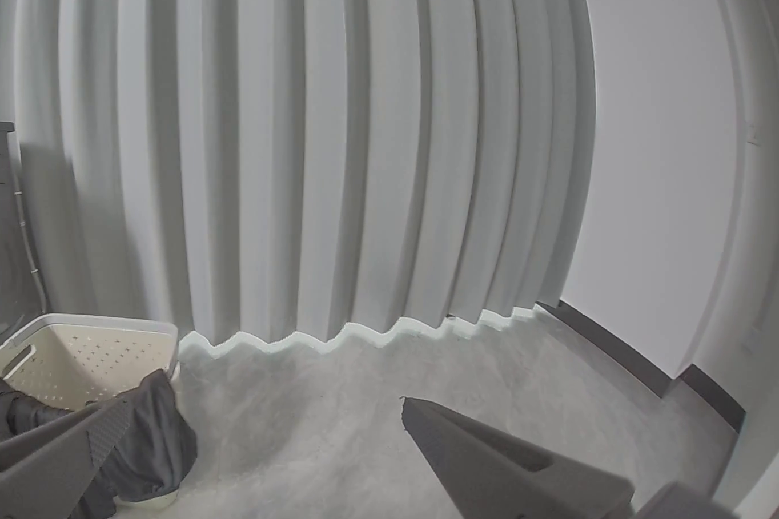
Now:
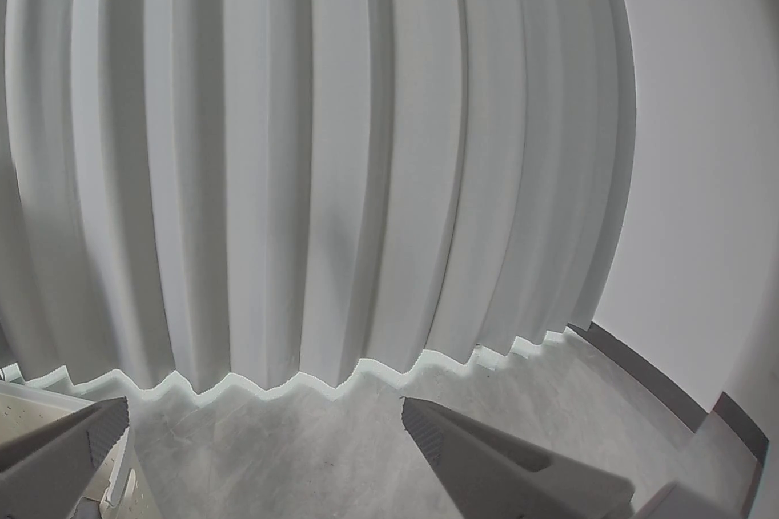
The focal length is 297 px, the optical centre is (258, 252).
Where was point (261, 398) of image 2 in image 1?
[265, 351]
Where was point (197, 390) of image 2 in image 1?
[213, 342]
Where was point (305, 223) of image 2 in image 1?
[299, 207]
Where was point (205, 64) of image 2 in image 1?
[224, 87]
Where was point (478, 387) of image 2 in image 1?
[448, 347]
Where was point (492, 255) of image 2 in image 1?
[454, 234]
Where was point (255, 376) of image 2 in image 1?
[260, 333]
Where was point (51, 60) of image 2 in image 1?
[102, 77]
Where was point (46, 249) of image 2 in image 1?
[95, 226]
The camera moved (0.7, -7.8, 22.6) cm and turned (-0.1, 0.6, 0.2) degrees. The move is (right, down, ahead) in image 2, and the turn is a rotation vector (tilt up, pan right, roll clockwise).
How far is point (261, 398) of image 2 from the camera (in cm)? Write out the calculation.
Same point in image 1: (265, 351)
Lens distortion: too large to triangulate
Depth ~ 83.6 cm
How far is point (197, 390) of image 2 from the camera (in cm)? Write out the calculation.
Same point in image 1: (213, 342)
Lens distortion: too large to triangulate
Depth ~ 82.3 cm
